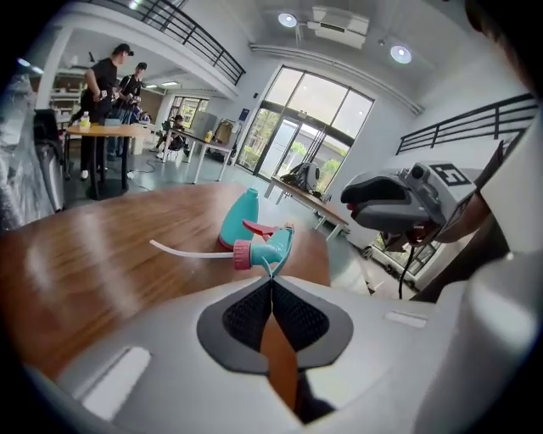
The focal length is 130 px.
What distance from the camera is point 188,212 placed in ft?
1.095

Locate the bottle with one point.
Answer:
(240, 222)

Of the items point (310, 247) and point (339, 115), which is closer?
point (310, 247)

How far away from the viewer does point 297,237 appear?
0.507m

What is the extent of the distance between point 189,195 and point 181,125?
3.024 m

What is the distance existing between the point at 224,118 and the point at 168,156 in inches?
109.29

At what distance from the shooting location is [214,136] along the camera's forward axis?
413.2cm

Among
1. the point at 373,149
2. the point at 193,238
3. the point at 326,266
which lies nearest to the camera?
the point at 193,238

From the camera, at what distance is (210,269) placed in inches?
8.91

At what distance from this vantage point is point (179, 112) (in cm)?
411.8

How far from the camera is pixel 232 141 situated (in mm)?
4221

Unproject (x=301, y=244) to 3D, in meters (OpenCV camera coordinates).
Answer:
(0.116, 0.121, 0.472)

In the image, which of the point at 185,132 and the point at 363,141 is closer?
the point at 185,132

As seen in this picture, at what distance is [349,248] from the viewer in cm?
314.2

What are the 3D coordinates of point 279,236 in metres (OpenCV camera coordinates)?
(0.009, 0.026, 0.140)

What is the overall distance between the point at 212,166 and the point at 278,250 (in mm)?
3992

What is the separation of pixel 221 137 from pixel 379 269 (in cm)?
681.5

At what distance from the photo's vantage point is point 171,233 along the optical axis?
0.803 feet
